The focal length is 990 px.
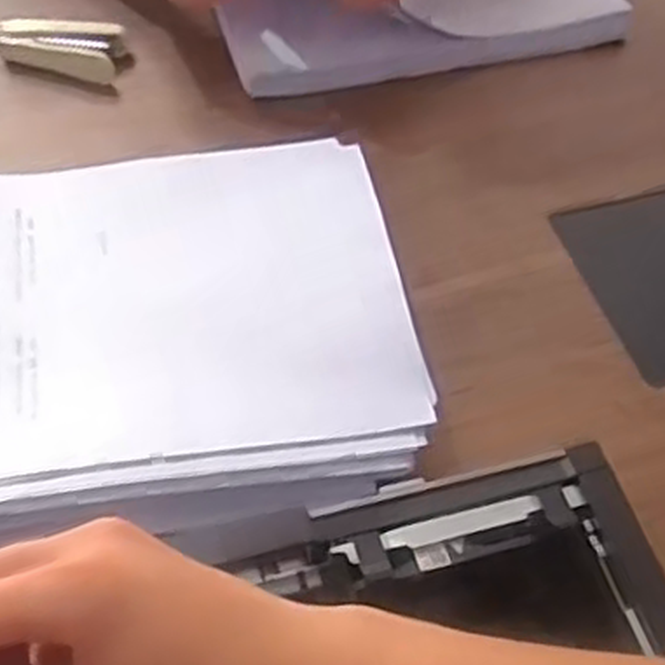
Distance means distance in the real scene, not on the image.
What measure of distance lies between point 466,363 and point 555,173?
19.2cm

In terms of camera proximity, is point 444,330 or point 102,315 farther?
point 444,330

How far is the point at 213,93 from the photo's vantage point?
733 mm

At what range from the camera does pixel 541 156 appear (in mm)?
710

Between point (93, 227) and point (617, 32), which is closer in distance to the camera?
point (93, 227)

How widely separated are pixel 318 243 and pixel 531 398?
0.489 feet

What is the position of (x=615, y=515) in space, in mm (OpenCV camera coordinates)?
(117, 76, 401)

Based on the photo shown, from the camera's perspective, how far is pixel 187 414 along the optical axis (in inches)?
19.78

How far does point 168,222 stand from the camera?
0.58 metres

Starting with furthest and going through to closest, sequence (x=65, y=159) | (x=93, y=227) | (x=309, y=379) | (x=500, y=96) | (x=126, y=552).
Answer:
(x=500, y=96) → (x=65, y=159) → (x=93, y=227) → (x=309, y=379) → (x=126, y=552)

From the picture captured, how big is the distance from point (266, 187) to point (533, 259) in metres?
0.17

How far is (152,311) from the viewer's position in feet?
1.76

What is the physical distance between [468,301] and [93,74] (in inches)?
12.69

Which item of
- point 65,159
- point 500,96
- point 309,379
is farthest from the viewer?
point 500,96

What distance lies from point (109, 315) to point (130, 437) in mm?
75

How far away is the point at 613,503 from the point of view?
0.40m

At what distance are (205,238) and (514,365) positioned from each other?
19.2cm

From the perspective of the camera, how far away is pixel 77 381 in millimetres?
511

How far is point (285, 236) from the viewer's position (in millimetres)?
574

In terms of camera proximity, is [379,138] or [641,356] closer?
[641,356]

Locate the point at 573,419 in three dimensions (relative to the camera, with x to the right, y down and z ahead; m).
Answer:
(0.132, 0.048, 0.537)

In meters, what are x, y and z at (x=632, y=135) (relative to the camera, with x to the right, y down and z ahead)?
(0.219, -0.143, 0.730)

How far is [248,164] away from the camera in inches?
24.43
